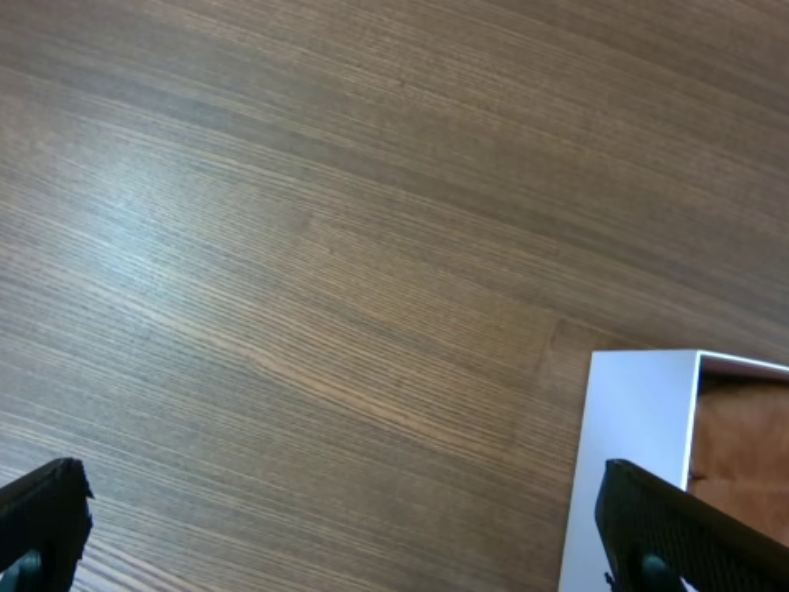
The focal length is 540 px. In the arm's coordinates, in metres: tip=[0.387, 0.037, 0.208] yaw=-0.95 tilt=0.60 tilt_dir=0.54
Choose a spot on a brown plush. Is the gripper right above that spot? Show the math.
Brown plush: at (781, 446)
Where the gripper would land: (323, 405)
Gap right in the picture ≈ 0.213 m
Gap up in the picture ≈ -0.013 m
Picture right, in the arm's axes = (cos(yaw), sin(yaw)) = (cos(-0.95), sin(-0.95)) = (0.582, -0.813)
Picture up, in the arm's axes = (-sin(yaw), cos(yaw)) = (0.813, 0.582)
Move = gap right * picture right + gap up * picture up = 0.213 * (0.582, -0.813) + (-0.013) * (0.813, 0.582) = (0.113, -0.181) m
Target = tip + move = (0.387, 0.037) + (0.113, -0.181) = (0.500, -0.144) m
Distance to move = sqrt(0.113^2 + (-0.181)^2) = 0.213 m
Lined up (within 0.02 m)? 0.213 >= 0.02, so no
